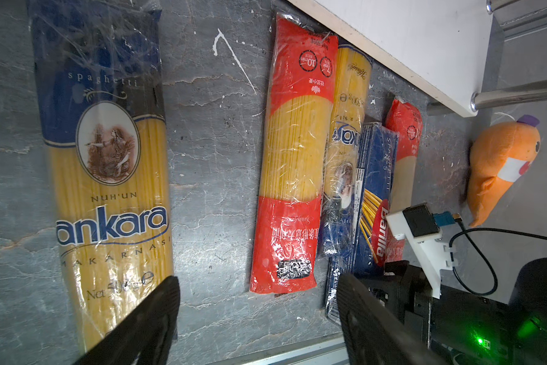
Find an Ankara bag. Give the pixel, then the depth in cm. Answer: (106,176), 15.0 centimetres
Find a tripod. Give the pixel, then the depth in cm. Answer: This photo doesn't show any tripod.
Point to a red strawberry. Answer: The camera can't see the red strawberry from here.
